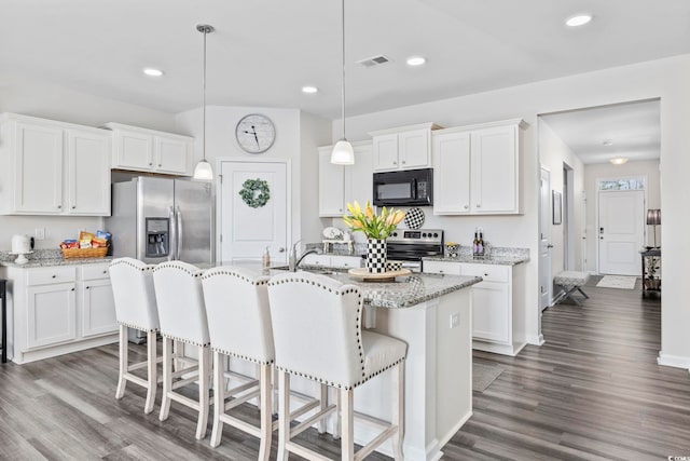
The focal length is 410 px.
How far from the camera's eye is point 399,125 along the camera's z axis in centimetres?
519

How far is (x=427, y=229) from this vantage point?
4938mm

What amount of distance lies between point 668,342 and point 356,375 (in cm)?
331

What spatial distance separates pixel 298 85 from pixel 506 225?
266 centimetres

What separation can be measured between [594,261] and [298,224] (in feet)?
25.7

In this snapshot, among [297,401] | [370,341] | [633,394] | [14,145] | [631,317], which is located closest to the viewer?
[370,341]

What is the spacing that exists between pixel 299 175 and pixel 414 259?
184 cm

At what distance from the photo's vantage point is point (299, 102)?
4.95 m

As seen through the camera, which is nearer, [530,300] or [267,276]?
[267,276]

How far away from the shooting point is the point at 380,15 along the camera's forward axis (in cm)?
290

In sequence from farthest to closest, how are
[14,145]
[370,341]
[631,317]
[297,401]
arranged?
[631,317]
[14,145]
[297,401]
[370,341]

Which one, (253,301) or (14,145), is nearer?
(253,301)

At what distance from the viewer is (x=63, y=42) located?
3.33 m

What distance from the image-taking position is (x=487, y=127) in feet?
13.9

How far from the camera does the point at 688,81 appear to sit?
354cm

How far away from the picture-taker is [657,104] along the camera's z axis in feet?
15.5

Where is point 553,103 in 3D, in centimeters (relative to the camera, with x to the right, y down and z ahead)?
(210, -128, 417)

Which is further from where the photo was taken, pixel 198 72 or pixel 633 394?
pixel 198 72

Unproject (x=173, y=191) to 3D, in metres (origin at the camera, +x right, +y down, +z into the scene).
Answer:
(-1.90, -0.43, 4.57)

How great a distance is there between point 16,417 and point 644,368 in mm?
4710

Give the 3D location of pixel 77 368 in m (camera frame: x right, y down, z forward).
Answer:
(-2.32, 1.20, 3.59)

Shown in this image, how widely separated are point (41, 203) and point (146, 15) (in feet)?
7.53

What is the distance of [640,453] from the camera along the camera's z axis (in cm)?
221
